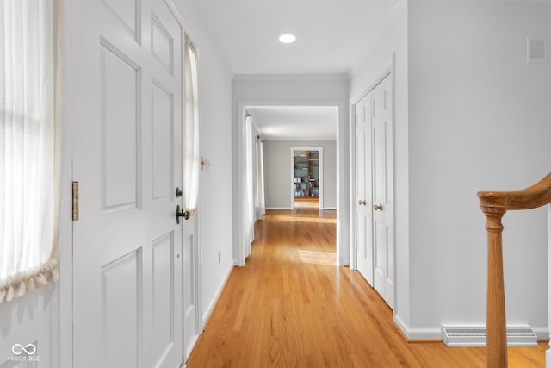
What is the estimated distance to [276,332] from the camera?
2422 mm

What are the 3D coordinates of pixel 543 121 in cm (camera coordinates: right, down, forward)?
(194, -45, 236)

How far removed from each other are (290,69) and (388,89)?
150 centimetres

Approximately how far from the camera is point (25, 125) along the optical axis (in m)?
0.74

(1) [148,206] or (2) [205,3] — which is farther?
(2) [205,3]

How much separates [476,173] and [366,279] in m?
1.80

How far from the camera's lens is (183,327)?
197 cm

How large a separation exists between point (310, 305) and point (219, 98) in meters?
2.23

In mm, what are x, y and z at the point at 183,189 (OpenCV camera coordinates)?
(-569, 32, 2023)

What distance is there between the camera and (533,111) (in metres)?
2.35

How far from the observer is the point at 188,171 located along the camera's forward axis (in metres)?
2.11

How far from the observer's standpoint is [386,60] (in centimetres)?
277

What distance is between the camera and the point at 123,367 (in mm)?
1253

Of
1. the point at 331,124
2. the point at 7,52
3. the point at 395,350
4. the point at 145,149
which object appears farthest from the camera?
the point at 331,124

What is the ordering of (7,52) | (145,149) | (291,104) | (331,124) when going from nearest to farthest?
(7,52)
(145,149)
(291,104)
(331,124)

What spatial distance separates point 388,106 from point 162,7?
76.9 inches

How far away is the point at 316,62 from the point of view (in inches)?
147

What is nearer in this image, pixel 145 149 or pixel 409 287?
pixel 145 149

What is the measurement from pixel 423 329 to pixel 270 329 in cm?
110

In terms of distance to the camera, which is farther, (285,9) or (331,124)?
(331,124)

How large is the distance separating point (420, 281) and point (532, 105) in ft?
4.93

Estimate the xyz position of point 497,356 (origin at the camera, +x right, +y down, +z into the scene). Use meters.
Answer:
(0.76, 0.59, 1.11)

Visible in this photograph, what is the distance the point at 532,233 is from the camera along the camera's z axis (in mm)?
2344
